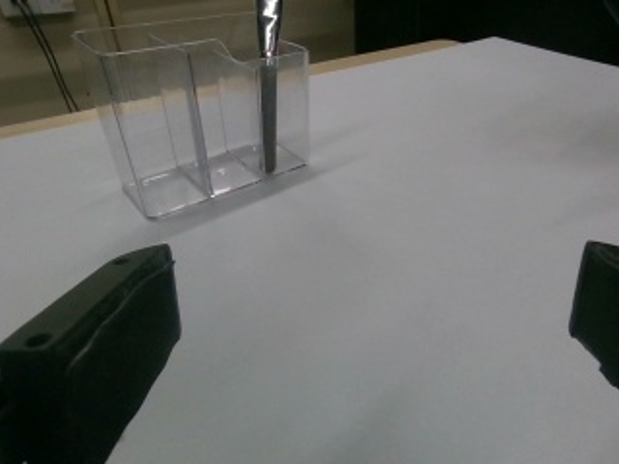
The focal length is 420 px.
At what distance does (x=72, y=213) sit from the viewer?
28.0cm

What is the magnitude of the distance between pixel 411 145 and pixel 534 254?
15.2 centimetres

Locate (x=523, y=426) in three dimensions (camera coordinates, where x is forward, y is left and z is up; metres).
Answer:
(0.160, -0.084, -0.077)

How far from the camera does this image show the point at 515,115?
40.9 centimetres

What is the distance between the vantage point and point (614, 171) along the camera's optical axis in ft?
1.05

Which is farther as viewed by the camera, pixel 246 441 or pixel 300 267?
pixel 300 267

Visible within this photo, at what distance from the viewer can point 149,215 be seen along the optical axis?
0.880 feet

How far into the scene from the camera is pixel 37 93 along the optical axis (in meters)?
1.26

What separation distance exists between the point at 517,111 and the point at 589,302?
1.294 feet

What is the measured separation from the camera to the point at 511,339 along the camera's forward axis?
7.60 inches

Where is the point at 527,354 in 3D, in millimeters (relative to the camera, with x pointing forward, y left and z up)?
(186, -100, -56)

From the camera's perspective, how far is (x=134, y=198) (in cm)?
27.4

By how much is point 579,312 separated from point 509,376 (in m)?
0.11

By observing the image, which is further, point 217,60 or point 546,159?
point 546,159

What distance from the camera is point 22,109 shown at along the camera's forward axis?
125.5 centimetres

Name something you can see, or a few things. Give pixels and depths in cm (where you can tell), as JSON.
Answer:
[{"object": "black pen", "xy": [267, 107], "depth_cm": 27.7}, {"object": "clear plastic organizer", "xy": [204, 116]}]

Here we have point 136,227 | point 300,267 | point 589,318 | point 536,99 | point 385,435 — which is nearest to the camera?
point 589,318

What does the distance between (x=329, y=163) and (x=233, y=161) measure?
84 mm
